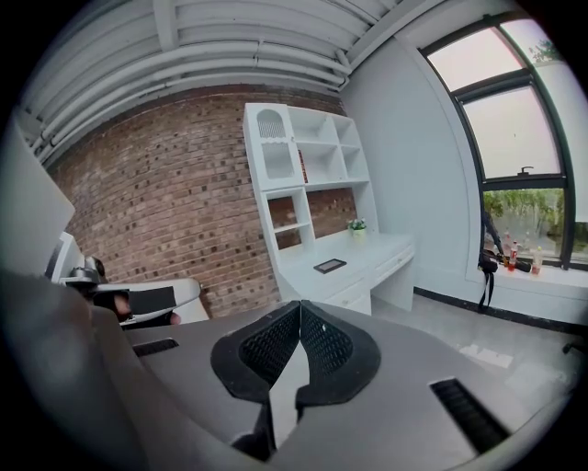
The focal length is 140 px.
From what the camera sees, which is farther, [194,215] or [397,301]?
[397,301]

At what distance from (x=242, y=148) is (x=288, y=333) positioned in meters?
1.30

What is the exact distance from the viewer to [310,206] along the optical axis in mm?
1275

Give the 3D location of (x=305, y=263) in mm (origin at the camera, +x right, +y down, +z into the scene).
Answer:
(31, 184, 899)

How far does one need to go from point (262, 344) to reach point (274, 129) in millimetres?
1108

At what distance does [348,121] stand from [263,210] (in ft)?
3.92

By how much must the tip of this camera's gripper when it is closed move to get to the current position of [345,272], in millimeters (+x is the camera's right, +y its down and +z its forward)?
(230, 131, 549)

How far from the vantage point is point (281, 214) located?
117.0 centimetres

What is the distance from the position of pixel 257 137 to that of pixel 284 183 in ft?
1.14

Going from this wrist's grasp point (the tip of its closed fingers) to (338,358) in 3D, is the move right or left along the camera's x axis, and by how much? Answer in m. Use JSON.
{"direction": "right", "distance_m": 0.027}

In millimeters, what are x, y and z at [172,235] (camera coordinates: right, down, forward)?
(-970, -3, 828)

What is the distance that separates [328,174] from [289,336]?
1.32m

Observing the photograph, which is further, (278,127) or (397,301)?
(397,301)

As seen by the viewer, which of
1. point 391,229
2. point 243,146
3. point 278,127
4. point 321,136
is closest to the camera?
point 278,127

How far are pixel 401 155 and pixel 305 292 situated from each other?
1.38 metres

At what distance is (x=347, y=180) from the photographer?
1059 mm

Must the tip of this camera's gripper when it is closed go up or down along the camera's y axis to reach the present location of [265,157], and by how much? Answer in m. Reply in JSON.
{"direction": "up", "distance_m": 0.597}

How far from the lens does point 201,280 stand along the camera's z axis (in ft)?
3.05

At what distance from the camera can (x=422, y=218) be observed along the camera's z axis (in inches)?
39.20

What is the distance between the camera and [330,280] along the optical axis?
619 mm

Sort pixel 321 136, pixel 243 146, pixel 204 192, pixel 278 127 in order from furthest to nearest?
pixel 321 136 > pixel 243 146 > pixel 204 192 > pixel 278 127

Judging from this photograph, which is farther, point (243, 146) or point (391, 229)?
point (391, 229)

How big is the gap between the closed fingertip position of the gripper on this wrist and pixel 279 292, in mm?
1190

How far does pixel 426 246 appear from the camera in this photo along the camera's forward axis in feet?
3.30

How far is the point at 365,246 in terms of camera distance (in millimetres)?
956

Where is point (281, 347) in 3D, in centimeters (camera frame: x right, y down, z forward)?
(-1.3, 7.5, 7.8)

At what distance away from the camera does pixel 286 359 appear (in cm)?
8.0
